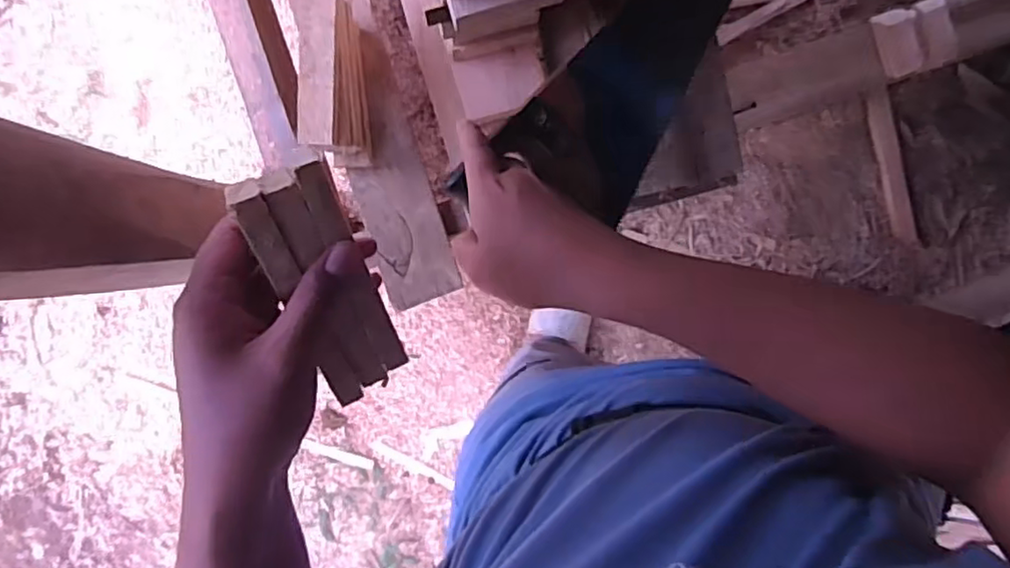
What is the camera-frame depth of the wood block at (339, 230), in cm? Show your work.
Opposite edges: (308, 162), (394, 368)
Physical size across the view: about 12.1 cm
Apparent size = sqrt((394 - 308)^2 + (368 - 162)^2) = 223 px
Focal length: about 650 px
Distance = focal length * physical size / apparent size = 650 * 12.1 / 223 = 35.3 cm
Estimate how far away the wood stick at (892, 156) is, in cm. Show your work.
Opposite edges: (873, 89), (907, 242)
Physical size across the view: about 31.3 cm
Apparent size = sqrt((907 - 873)^2 + (242 - 89)^2) = 157 px
Distance = focal length * physical size / apparent size = 650 * 31.3 / 157 = 129.6 cm
